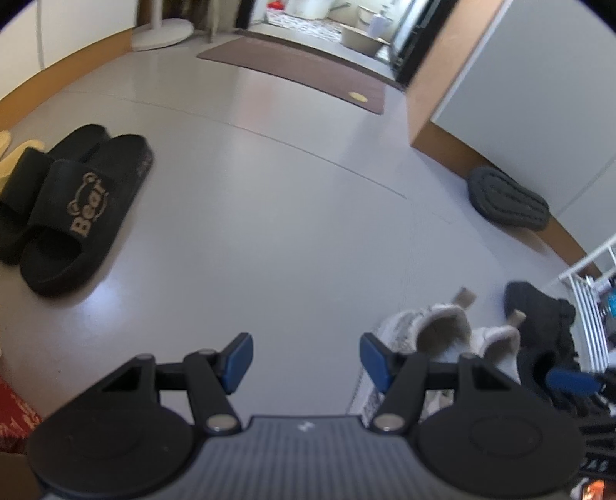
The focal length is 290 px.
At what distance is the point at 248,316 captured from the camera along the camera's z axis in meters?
0.297

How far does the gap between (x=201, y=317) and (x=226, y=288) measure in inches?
1.78

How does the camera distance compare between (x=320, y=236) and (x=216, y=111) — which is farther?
(x=216, y=111)

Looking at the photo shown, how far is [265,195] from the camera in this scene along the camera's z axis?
1.287 ft

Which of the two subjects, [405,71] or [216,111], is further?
[405,71]

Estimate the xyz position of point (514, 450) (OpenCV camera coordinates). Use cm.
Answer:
(4.8, 4.1, 4.2)

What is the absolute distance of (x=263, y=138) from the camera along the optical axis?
46.6 cm

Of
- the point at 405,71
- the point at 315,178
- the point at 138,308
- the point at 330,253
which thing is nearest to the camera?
the point at 138,308

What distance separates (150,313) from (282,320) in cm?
14.4

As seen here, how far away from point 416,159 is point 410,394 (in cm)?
63.2

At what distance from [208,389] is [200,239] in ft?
0.923

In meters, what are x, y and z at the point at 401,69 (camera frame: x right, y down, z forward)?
(0.348, -0.741, 0.801)

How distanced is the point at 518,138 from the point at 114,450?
0.740 metres

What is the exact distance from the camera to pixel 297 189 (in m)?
0.416

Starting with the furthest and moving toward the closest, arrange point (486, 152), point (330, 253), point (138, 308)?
point (486, 152)
point (330, 253)
point (138, 308)

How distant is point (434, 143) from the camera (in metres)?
0.560

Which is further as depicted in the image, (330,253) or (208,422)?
(330,253)

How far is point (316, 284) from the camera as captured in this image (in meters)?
0.341

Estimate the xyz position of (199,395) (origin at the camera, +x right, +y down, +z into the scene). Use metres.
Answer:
(-0.031, 0.036, 0.072)

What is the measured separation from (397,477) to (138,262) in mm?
328

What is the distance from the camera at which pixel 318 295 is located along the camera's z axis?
1.098 feet

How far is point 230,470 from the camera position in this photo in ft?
0.153

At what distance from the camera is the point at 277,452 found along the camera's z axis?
0.172 feet
